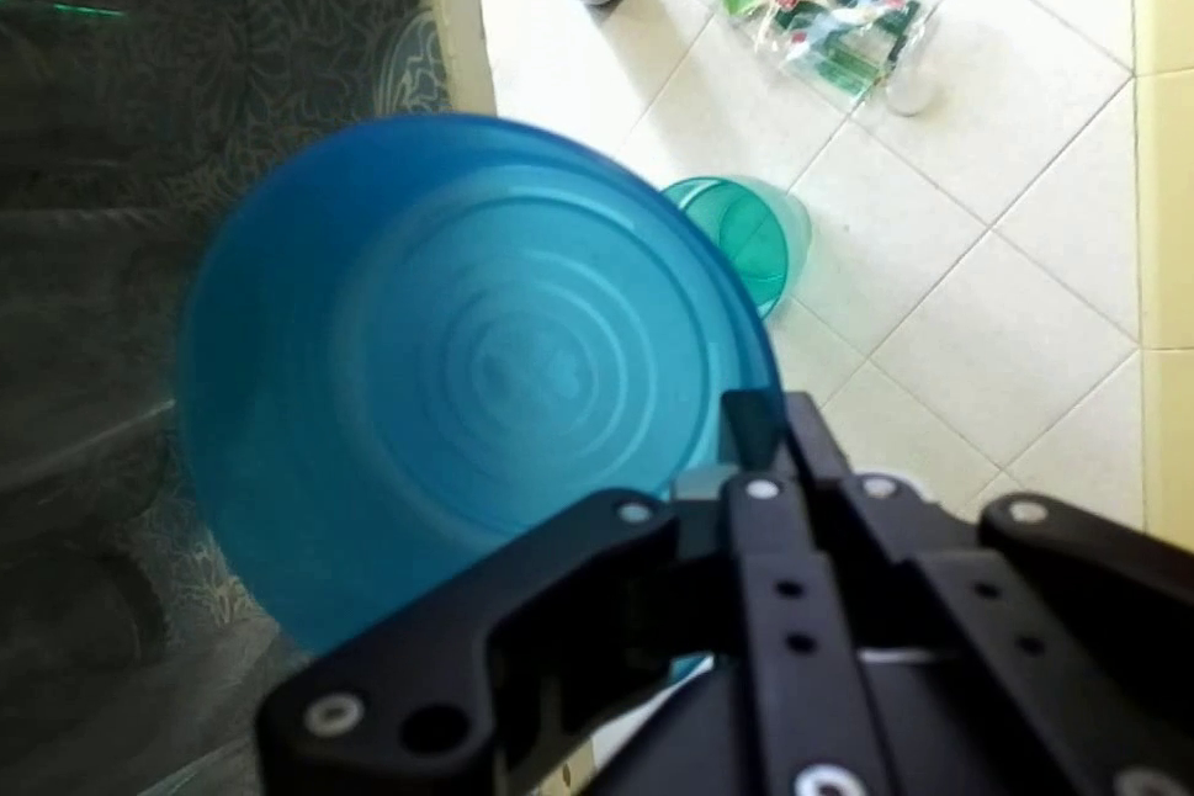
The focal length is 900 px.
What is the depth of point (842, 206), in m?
0.569
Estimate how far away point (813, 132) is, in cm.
56.5
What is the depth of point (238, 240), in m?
0.181
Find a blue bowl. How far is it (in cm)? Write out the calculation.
Pixel: (472, 335)
Endpoints: (186, 460), (691, 225)
Size in pixels = sqrt((691 - 186)**2 + (460 - 225)**2) = 557 px
Actual size ~ 11.4 cm
Distance = focal length * actual size / size in pixels = 900 * 11.4 / 557 = 18.4 cm
